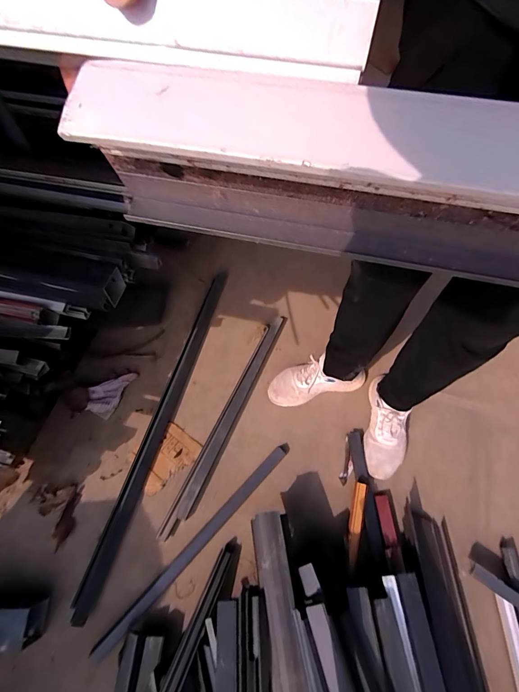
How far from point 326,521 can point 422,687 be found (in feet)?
1.082

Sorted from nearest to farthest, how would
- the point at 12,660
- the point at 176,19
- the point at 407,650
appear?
the point at 176,19
the point at 407,650
the point at 12,660

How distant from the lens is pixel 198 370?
1075mm

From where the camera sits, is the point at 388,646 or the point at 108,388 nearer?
the point at 388,646

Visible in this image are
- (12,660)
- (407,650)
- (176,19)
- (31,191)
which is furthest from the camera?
(31,191)

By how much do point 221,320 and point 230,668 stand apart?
2.826 feet

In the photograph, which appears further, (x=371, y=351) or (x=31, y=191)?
(x=31, y=191)

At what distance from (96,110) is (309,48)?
0.278 feet

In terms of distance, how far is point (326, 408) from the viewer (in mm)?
1017

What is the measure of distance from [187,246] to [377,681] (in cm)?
129.1

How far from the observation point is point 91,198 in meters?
1.016

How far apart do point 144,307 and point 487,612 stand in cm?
123.1

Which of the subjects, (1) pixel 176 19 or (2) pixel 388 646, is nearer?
(1) pixel 176 19

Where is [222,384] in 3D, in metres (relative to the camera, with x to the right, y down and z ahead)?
(-0.114, 0.117, 1.057)

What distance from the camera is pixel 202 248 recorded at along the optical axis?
1.288 metres

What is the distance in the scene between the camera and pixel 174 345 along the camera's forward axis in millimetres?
1111

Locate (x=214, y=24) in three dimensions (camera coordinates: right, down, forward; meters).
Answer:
(-0.017, -0.123, 0.131)

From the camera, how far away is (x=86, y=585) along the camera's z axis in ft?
2.583

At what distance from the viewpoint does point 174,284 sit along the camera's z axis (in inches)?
48.38

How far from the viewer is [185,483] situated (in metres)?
0.891

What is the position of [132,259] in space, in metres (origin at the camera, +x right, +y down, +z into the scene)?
(-0.322, -0.221, 0.877)

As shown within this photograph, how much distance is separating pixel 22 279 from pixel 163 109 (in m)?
0.913

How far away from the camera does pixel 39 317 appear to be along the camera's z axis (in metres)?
0.815
